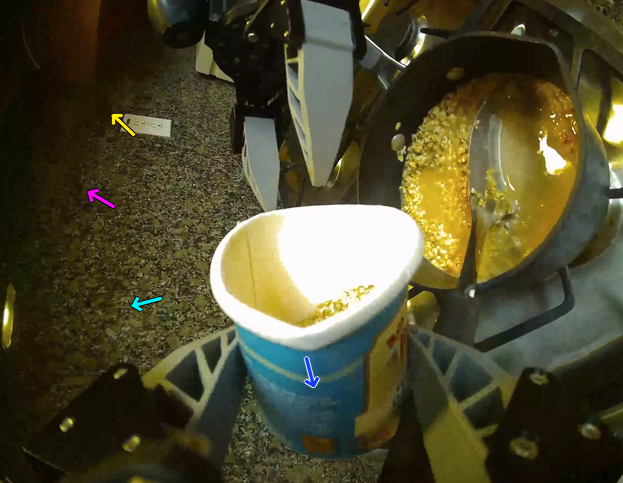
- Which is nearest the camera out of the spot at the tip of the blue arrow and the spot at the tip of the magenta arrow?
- the spot at the tip of the blue arrow
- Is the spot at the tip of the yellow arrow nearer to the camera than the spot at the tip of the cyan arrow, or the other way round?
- the spot at the tip of the cyan arrow
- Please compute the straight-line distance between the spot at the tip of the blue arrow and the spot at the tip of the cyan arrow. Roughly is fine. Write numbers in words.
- four hundred thirty-seven millimetres
